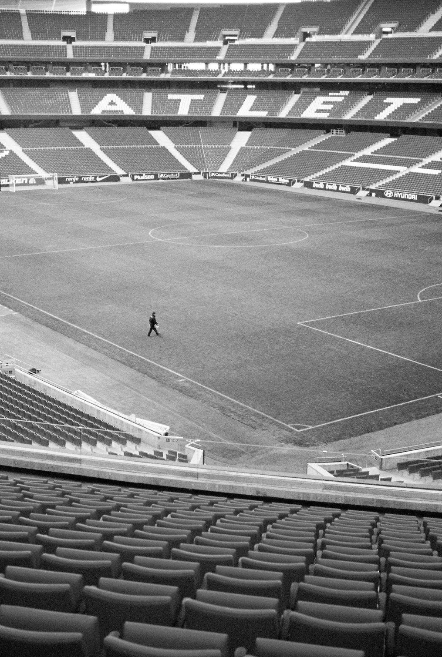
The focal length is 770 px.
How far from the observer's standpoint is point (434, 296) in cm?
3882

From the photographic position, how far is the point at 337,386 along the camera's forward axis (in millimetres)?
26972

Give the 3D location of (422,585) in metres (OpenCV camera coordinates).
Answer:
(1.78, 2.28, 6.82)

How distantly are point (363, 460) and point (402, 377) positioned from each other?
11.5 m

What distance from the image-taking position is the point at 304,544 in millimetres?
8795

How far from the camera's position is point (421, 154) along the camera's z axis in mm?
73514

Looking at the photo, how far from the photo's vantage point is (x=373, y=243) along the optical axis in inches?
2033

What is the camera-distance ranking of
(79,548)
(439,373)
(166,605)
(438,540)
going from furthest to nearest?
(439,373), (438,540), (79,548), (166,605)

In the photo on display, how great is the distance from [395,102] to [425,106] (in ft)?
11.9

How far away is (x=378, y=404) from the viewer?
83.6ft

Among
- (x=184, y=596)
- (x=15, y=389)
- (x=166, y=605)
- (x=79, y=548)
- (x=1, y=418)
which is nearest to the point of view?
(x=166, y=605)

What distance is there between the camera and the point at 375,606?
594 cm

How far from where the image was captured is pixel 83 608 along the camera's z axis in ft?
17.1

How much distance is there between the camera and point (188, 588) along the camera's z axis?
5975mm

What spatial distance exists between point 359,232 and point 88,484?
43197 mm

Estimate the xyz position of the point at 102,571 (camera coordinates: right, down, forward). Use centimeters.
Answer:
(-93, 192, 602)

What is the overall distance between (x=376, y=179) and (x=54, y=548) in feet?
226

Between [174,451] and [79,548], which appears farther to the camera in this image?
[174,451]

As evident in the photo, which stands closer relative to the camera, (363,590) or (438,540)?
(363,590)

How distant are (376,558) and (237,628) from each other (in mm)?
3736

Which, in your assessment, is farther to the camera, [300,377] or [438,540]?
[300,377]

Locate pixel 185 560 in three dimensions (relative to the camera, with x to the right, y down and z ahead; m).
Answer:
(-0.33, 2.17, 7.17)

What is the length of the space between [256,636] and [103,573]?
5.35ft
